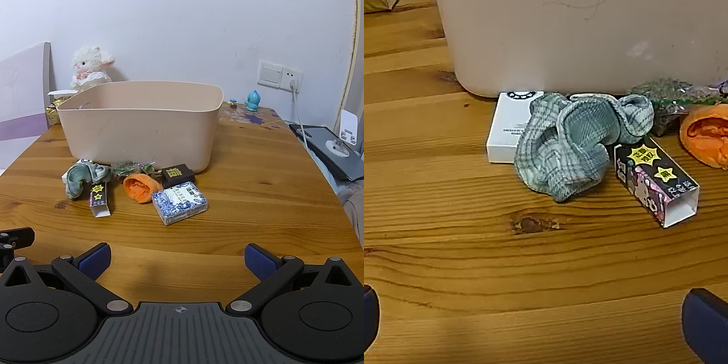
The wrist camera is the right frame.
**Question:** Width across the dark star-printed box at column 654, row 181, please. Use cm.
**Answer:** 3.1 cm

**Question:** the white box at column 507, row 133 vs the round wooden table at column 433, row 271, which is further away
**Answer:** the white box

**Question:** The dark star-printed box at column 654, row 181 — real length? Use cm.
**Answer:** 5.8 cm

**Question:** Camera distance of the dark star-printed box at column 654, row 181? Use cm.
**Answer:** 26.6 cm

